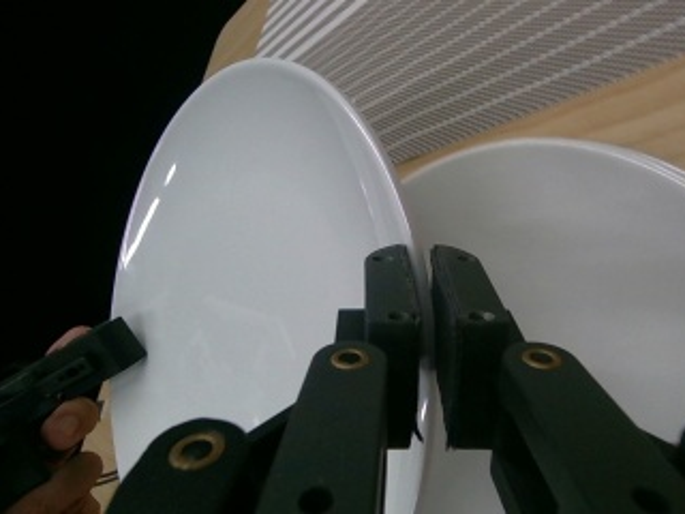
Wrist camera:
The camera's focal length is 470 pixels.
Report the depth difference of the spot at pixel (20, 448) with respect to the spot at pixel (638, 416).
About 9.4 cm.
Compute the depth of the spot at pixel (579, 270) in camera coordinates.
About 13.2 cm.
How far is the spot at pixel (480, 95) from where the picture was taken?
About 20.5 cm.
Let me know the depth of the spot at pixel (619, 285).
About 12.2 cm.
